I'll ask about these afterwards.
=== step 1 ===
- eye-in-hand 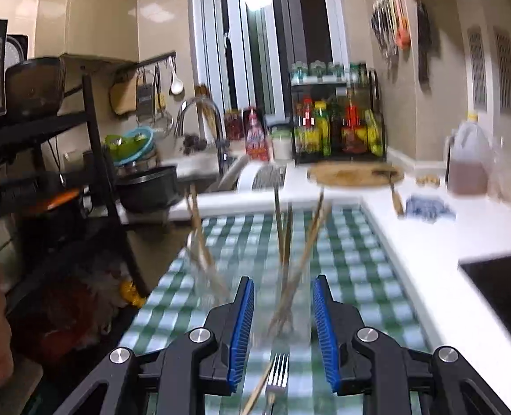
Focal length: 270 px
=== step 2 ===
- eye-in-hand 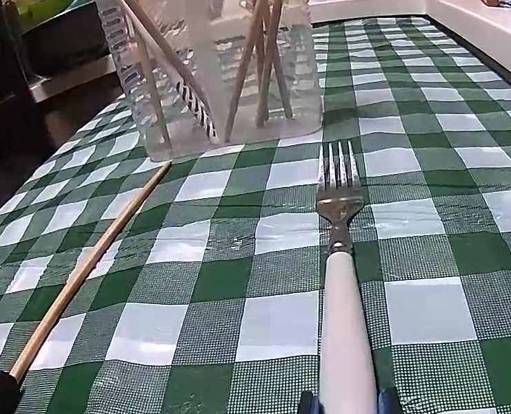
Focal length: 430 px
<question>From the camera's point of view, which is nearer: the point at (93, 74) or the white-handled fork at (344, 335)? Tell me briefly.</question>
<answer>The white-handled fork at (344, 335).</answer>
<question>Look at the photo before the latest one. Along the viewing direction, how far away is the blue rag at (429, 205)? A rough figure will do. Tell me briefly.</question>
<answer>It's 0.54 m away.</answer>
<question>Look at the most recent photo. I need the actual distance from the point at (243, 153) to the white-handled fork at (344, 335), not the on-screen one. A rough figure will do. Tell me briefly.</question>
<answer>They're about 0.19 m apart.</answer>
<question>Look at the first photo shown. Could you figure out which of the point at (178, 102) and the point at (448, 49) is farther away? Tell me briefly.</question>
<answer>It's the point at (178, 102).</answer>
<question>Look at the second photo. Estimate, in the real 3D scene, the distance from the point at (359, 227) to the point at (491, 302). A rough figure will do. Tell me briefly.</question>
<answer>Just about 0.07 m.</answer>
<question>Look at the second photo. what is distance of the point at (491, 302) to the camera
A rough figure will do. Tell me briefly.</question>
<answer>Approximately 0.14 m.</answer>
